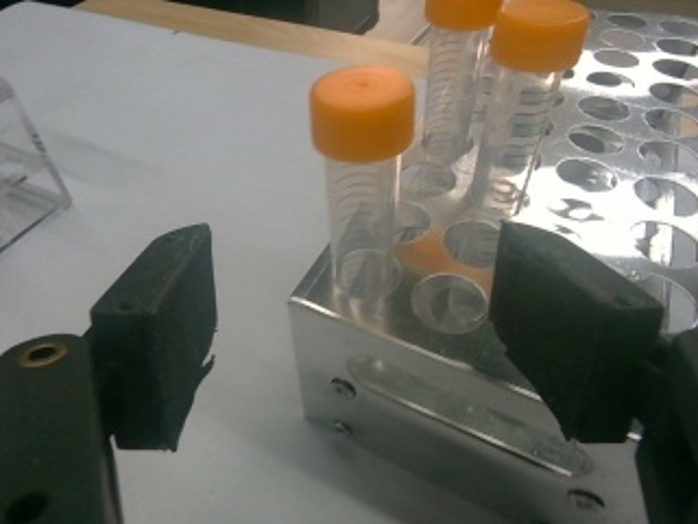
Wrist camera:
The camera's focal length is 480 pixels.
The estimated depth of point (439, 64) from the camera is 14.6cm.
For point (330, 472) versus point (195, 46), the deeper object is point (195, 46).
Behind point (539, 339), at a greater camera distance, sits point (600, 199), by 6.6cm.
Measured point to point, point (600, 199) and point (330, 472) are 12.7cm apart.
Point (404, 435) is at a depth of 15.1cm.
